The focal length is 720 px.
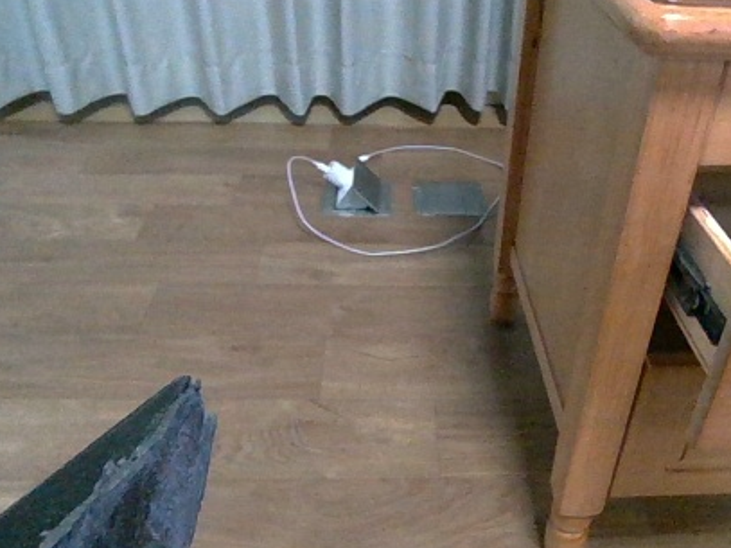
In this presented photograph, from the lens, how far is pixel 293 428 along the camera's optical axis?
821 millimetres

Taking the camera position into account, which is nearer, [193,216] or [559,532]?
[559,532]

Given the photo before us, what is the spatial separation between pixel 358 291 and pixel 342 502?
364mm

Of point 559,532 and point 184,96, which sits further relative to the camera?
point 184,96

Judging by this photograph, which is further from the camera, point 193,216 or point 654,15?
point 193,216

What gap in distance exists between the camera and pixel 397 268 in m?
1.081

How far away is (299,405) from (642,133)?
0.565 m

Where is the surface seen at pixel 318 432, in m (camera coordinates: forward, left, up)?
(0.815, 0.051, -0.177)

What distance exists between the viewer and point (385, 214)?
1.215m

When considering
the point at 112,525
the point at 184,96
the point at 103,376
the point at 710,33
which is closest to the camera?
the point at 112,525

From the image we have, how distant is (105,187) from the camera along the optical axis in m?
1.294

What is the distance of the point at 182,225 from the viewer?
118.8 cm

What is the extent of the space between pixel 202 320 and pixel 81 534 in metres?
0.932

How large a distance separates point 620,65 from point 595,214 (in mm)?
113

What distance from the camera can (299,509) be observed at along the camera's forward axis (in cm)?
73.0

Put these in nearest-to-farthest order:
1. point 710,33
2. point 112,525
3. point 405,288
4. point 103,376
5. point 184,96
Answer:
point 112,525, point 710,33, point 103,376, point 405,288, point 184,96

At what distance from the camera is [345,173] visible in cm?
126.3

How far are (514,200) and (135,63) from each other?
0.933 m

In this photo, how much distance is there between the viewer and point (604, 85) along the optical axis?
465 millimetres

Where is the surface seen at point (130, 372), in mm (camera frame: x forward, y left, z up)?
(904, 286, -121)

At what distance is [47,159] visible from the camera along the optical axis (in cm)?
138.9

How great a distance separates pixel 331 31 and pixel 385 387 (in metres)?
0.840

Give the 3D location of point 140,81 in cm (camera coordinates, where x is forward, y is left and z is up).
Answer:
(147.0, 44.8, 38.6)
